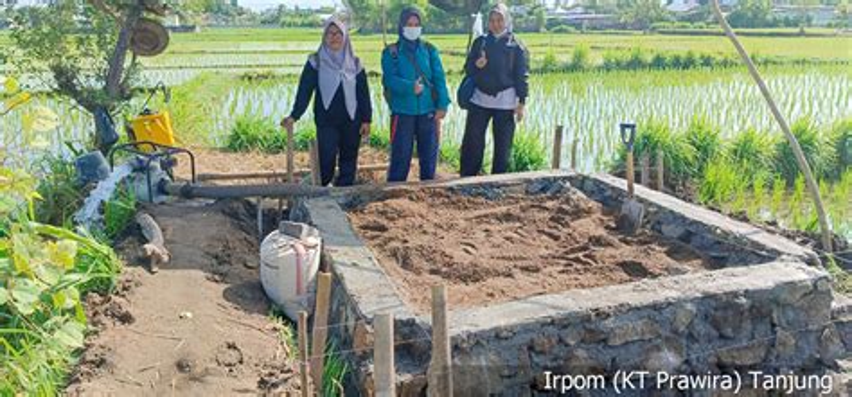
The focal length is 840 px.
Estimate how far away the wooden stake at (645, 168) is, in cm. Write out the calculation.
Opposite edges: (645, 151), (645, 185)
Actual size ≈ 23.2 cm
Apparent size = 185 - 151 = 34 px
Depth = focal length * actual size / apparent size = 840 * 23.2 / 34 = 573.2 cm
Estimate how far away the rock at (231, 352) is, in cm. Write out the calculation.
Opposite edges: (215, 357), (244, 357)
Actual size ≈ 11.7 cm
Apparent size = 244 - 215 = 29 px
Depth = focal length * actual size / apparent size = 840 * 11.7 / 29 = 338.9 cm
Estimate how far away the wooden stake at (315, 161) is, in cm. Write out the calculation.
Opposite edges: (312, 139), (316, 185)
Actual size ≈ 29.5 cm
Apparent size = sqrt((316 - 312)^2 + (185 - 139)^2) = 46 px
Depth = focal length * actual size / apparent size = 840 * 29.5 / 46 = 538.7 cm
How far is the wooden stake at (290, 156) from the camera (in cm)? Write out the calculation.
Opposite edges: (290, 123), (290, 182)
Actual size ≈ 37.9 cm
Apparent size = 182 - 123 = 59 px
Depth = focal length * actual size / apparent size = 840 * 37.9 / 59 = 539.6 cm
